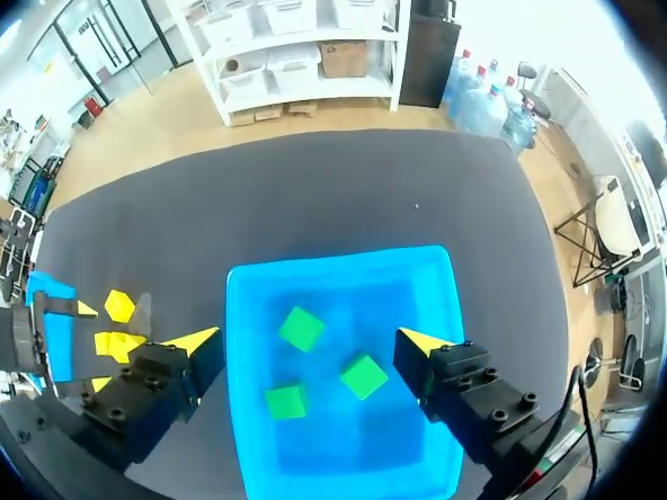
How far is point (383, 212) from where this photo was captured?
0.260 meters

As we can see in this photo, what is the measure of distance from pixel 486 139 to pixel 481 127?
92.8 centimetres

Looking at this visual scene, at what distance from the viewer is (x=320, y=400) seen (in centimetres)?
19.3

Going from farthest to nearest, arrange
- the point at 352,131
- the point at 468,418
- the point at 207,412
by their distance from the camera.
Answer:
the point at 352,131 → the point at 207,412 → the point at 468,418

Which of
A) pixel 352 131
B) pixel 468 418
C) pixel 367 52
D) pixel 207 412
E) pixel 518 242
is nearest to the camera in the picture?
pixel 468 418

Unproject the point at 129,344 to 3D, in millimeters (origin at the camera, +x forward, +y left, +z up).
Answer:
(184, 236, -112)

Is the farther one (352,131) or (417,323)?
(352,131)

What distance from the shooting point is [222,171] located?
0.293 metres

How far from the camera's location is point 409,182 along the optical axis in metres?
0.272

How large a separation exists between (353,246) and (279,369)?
0.145m

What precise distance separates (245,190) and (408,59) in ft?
4.371

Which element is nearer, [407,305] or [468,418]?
[468,418]

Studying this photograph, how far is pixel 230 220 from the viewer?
0.870 feet

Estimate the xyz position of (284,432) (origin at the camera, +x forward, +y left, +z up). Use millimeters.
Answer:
(180, 45, -181)

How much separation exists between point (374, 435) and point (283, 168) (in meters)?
0.323

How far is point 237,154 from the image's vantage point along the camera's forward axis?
0.990 ft

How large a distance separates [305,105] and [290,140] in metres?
1.221

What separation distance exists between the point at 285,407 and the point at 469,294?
0.212 m

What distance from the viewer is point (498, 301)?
0.722 ft

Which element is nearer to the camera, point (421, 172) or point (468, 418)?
point (468, 418)

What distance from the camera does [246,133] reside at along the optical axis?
1.285 meters

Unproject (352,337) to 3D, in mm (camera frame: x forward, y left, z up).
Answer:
(213, -18, -82)

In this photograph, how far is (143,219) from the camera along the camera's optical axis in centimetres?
27.6
